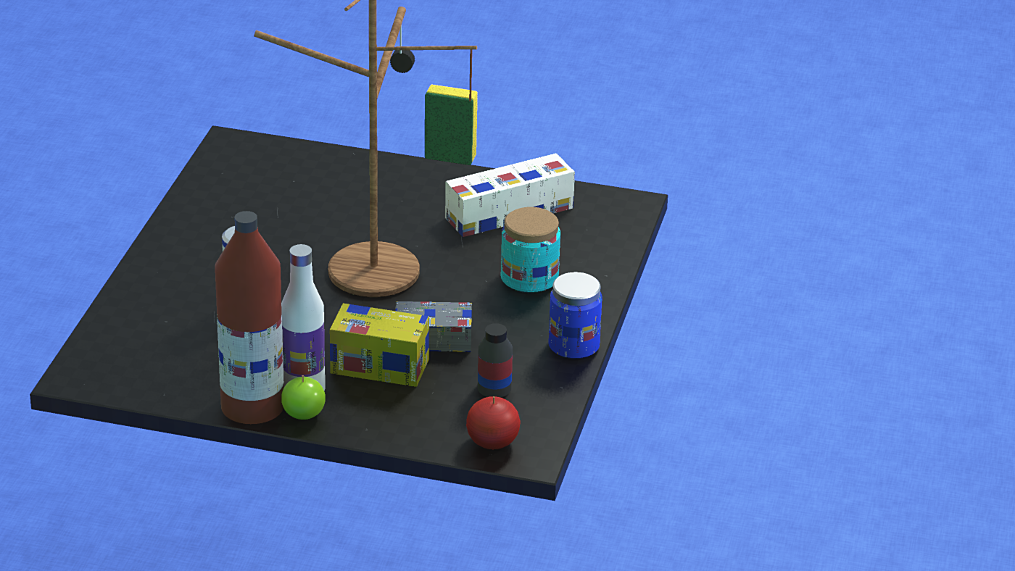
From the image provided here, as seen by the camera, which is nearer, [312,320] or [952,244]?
[312,320]

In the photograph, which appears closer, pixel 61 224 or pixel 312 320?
pixel 312 320

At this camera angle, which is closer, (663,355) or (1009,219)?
(663,355)

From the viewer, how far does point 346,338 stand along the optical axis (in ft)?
12.520

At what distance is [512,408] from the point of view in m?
3.701

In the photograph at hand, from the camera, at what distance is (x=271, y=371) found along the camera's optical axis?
12.204ft

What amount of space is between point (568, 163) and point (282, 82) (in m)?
0.723

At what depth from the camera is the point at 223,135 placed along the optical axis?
14.418ft

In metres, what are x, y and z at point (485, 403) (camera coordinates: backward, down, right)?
(-3.695, 0.161, -0.030)

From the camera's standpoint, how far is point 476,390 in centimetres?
383.3

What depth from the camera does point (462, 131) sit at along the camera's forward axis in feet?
12.798

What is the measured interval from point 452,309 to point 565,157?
2040mm

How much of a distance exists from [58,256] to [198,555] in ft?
3.324

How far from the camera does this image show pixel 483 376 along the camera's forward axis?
3.804 m

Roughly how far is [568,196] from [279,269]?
2.295 feet

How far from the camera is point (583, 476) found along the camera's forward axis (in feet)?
16.369

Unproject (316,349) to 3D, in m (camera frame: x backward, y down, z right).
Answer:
(-3.765, 0.089, -0.264)
